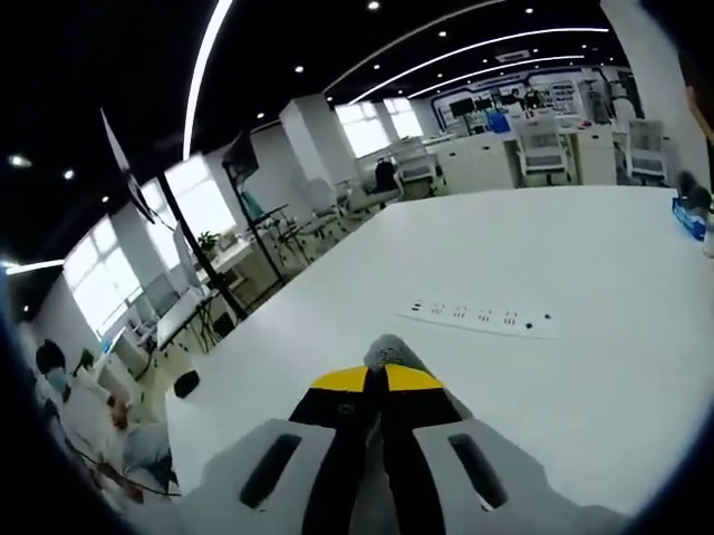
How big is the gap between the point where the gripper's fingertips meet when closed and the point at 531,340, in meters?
0.244

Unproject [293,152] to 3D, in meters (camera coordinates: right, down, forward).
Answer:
(-1.648, -2.362, 4.618)

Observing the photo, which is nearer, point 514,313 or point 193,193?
point 514,313

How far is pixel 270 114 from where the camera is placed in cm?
387.8

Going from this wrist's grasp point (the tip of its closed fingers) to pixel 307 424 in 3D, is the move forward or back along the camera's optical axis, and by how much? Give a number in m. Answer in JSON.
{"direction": "back", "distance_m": 0.069}

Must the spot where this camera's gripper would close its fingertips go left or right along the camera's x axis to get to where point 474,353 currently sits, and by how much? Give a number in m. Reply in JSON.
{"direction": "right", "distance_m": 0.131}

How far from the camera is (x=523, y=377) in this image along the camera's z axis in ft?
0.694

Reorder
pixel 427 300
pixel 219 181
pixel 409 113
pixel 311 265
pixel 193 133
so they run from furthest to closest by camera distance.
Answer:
1. pixel 409 113
2. pixel 219 181
3. pixel 193 133
4. pixel 311 265
5. pixel 427 300

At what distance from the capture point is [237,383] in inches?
15.41

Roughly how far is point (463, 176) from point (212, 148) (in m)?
4.569

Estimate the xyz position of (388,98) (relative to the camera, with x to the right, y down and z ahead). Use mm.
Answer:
(538, -4434, 5390)

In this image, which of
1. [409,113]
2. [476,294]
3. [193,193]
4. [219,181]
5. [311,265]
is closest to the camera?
[476,294]

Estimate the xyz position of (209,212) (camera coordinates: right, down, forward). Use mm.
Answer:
(-3037, -901, 3675)

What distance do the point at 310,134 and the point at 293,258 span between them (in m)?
2.289

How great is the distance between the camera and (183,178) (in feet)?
10.653

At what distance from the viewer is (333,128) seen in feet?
13.491

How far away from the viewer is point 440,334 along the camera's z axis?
335 millimetres

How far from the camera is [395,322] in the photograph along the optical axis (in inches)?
15.81

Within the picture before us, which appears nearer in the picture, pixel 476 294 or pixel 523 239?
pixel 476 294

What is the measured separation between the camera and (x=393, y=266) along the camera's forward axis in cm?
57.5

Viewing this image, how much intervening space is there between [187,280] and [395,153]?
2.593m

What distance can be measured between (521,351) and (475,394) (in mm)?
83

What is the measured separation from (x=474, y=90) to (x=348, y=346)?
7051 mm

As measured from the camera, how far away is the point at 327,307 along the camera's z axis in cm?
53.3

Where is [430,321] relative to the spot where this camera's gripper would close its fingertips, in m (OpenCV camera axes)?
(0.088, 0.046, 0.241)

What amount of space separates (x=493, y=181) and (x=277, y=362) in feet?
8.279
